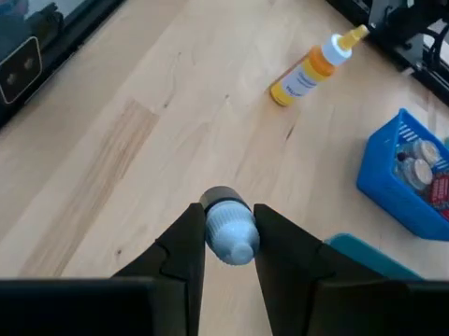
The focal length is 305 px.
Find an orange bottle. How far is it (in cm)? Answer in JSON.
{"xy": [307, 75], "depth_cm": 32.1}
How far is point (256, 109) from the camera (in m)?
0.352
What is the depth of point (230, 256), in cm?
8.6
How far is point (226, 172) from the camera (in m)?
0.306
